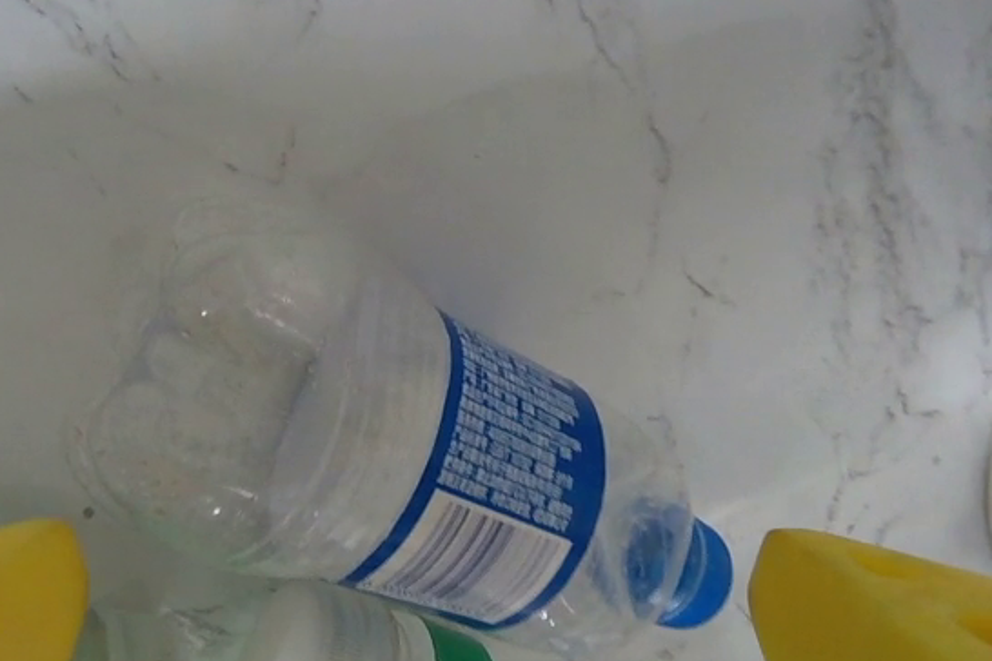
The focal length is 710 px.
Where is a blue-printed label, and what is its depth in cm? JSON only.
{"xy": [489, 538], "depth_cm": 12.2}
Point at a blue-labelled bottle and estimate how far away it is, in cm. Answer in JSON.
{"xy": [307, 422], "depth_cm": 10.9}
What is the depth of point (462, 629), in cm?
17.1
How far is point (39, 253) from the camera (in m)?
0.137
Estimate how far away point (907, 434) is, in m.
0.252
